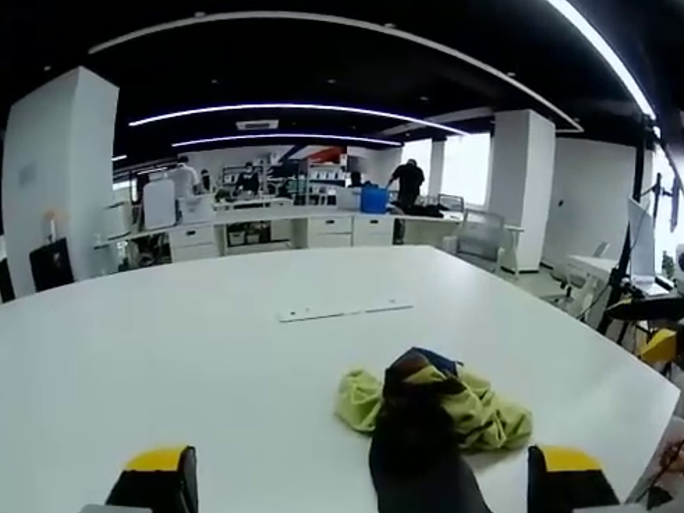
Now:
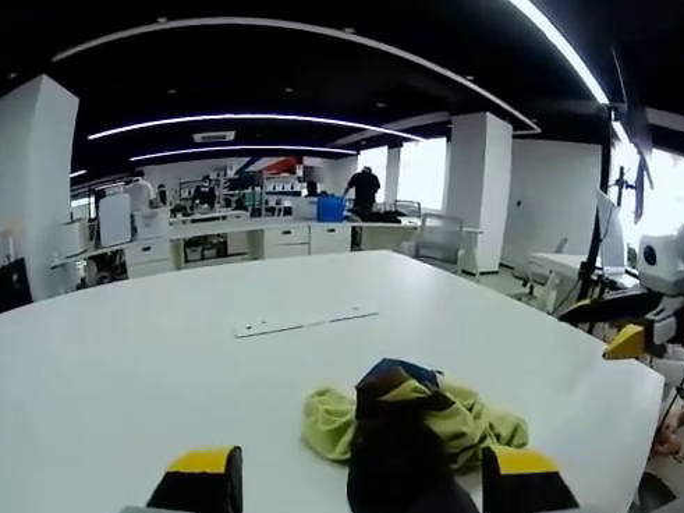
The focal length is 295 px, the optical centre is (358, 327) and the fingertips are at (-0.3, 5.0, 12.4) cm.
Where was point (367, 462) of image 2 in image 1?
[388, 435]
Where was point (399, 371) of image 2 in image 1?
[422, 358]
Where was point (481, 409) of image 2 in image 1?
[491, 397]
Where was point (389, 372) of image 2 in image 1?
[414, 359]
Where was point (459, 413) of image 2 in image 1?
[468, 397]
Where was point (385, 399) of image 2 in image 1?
[408, 381]
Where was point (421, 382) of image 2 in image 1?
[440, 369]
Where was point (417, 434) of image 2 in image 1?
[433, 414]
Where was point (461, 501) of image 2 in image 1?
[465, 476]
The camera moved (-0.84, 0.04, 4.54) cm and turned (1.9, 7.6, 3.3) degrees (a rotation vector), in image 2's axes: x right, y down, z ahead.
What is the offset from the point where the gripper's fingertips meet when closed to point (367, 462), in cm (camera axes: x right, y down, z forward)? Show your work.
Match in image 1: (388, 435)
Lens distortion: too large to triangulate
Depth by eye ≈ 23.1 cm
Right of the camera ≈ 0.7 cm
Down from the camera ≈ 11.4 cm
From the fingertips = (right, down, depth) - fingertips = (0.7, 11.4, 23.1) - (-0.3, 5.0, 12.4) = (1.0, 6.4, 10.7) cm
Between the fingers? no
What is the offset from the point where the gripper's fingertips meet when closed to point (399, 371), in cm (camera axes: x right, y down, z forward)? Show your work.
Match in image 1: (422, 358)
Lens distortion: too large to triangulate
Depth by eye ≈ 26.9 cm
Right of the camera = (x - centre x) · depth / focal length = (399 - 358) · 26.9 / 295 = 3.7 cm
Down from the camera = (y - centre y) · depth / focal length = (371 - 327) · 26.9 / 295 = 4.0 cm
From the fingertips = (right, down, depth) - fingertips = (3.7, 4.0, 26.9) - (-0.3, 5.0, 12.4) = (4.0, -1.0, 14.5) cm
Between the fingers? no
